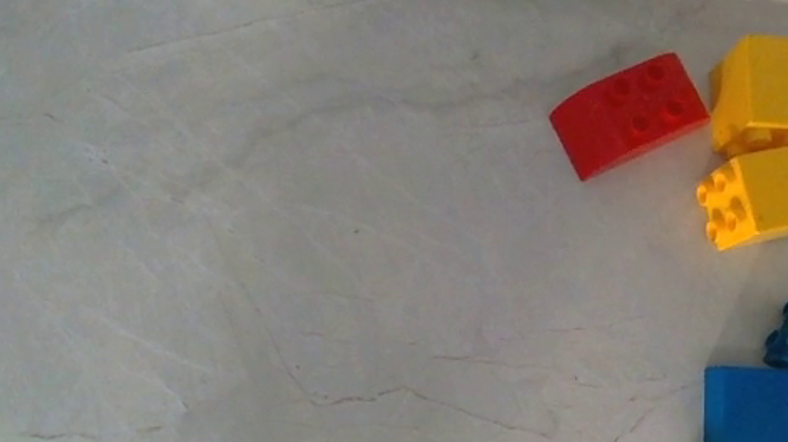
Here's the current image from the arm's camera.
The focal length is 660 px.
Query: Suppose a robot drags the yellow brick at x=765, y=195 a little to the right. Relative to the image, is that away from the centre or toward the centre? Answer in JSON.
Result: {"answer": "away from the centre"}
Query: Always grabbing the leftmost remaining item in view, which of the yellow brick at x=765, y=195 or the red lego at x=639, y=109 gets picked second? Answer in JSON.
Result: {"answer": "the yellow brick"}
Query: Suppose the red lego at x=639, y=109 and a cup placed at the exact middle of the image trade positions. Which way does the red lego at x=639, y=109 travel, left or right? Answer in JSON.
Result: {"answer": "left"}
